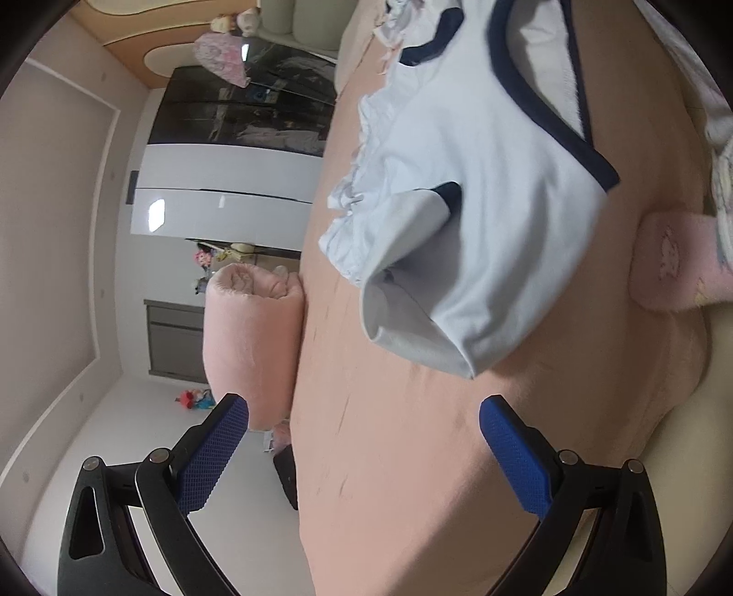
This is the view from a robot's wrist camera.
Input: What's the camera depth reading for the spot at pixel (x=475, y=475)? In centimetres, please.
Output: The spot at pixel (x=475, y=475) has a depth from the camera of 12.6 centimetres.
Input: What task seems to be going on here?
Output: Probably folding or handling clothing
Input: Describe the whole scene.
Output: The view is turned sideways and shows a bedroom, with a gripper's two blue-padded jaws reaching in over a peach-coloured bed. A pale garment with dark navy trim lies on the bed, near a rolled pink blanket and a person's pink sock. Behind the bed are a glossy cabinet with white and dark panels, light walls and a ceiling with a recessed panel.
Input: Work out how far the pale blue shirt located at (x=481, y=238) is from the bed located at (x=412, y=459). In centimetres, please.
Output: From the pale blue shirt located at (x=481, y=238) to the bed located at (x=412, y=459) it is 15.7 centimetres.
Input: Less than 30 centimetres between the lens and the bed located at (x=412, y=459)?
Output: yes
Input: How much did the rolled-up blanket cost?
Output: I can't tell its price from the photo.
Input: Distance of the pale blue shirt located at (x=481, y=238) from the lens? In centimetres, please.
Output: Looking through the camera, the pale blue shirt located at (x=481, y=238) is about 11.4 centimetres away.
